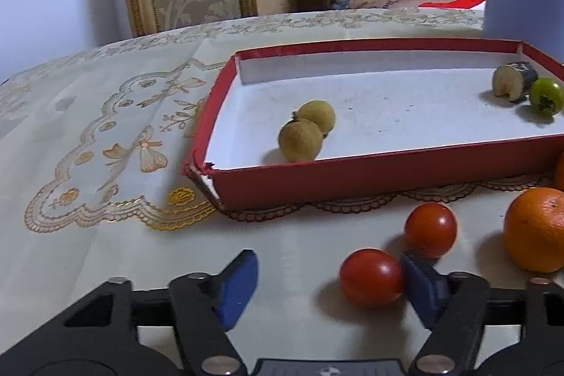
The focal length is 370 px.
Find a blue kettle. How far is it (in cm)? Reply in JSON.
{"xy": [537, 4], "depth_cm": 38.5}
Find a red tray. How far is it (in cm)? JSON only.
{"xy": [420, 116], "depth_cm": 28.1}
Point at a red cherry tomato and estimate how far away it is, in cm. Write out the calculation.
Pixel: (371, 277)
Edge pixels: (371, 248), (371, 307)
Size in pixels = 307 - 248 = 59 px
True size ≈ 2.4 cm
Depth = focal length * true size / size in pixels = 370 * 2.4 / 59 = 15.1 cm
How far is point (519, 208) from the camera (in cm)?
15.5
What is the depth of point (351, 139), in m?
0.26
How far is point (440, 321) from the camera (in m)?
0.08
